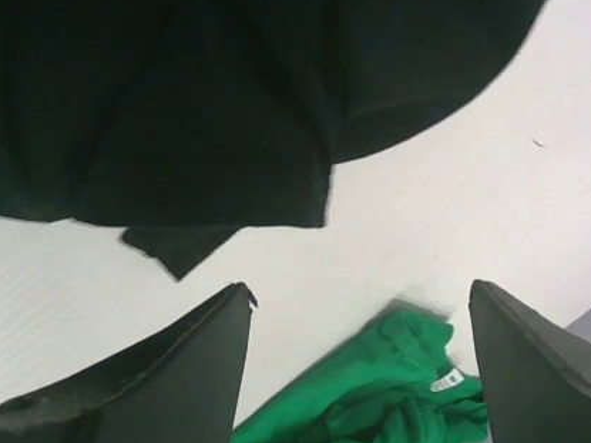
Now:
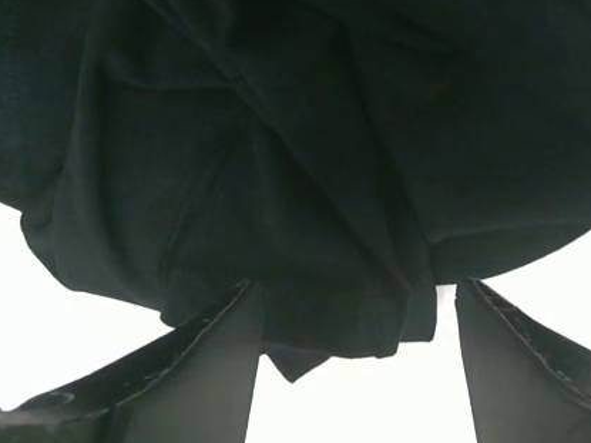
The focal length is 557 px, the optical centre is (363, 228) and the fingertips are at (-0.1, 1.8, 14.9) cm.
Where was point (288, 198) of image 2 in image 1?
[240, 77]
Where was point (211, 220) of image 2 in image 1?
[143, 105]
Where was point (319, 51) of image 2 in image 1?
out of view
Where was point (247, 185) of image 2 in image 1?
[194, 65]
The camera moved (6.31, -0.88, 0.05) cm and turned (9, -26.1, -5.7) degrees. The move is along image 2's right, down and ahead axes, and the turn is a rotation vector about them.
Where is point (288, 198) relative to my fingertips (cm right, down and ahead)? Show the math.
Same point in image 1: (240, 77)
Lens distortion: small
Corrected for the turn = (240, 77) rotated by (-9, 26.1, 5.7) degrees = (509, 170)
Parallax in x = 509 - 288 = 221 px
Pixels from centre = 509 - 363 = 146 px
Depth = (focal length × move right - pixels from centre × move ahead) / parallax = (557 × 6.31 - 146 × 0.05) / 221 = (3514.67 - 7.3) / 221 = 3507.37 / 221 = 15.9 cm
Right of the camera = (x - centre x) × depth / focal length = (288 - 363) × 15.9 / 557 = -2.1 cm
Down from the camera = (y - centre y) × depth / focal length = (198 - 228) × 15.9 / 557 = -0.9 cm
From the fingertips = (right, down, depth) - fingertips = (-2.1, -0.9, 15.9) - (-0.1, 1.8, 14.9) = (-2.0, -2.7, 1.0) cm
Between the fingers? no
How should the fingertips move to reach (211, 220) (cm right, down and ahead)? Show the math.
Same point in image 1: (143, 105)
Lens distortion: small
Corrected for the turn = (143, 105) rotated by (-9, 26.1, 5.7) degrees = (417, 193)
Parallax in x = 417 - 211 = 206 px
Pixels from centre = 417 - 363 = 54 px
Depth = (focal length × move right - pixels from centre × move ahead) / parallax = (557 × 6.31 - 54 × 0.05) / 206 = (3514.67 - 2.7) / 206 = 3511.97 / 206 = 17.0 cm
Right of the camera = (x - centre x) × depth / focal length = (211 - 363) × 17.0 / 557 = -4.6 cm
Down from the camera = (y - centre y) × depth / focal length = (220 - 228) × 17.0 / 557 = -0.2 cm
From the fingertips = (right, down, depth) - fingertips = (-4.6, -0.2, 17.0) - (-0.1, 1.8, 14.9) = (-4.5, -2.0, 2.1) cm
Between the fingers? no
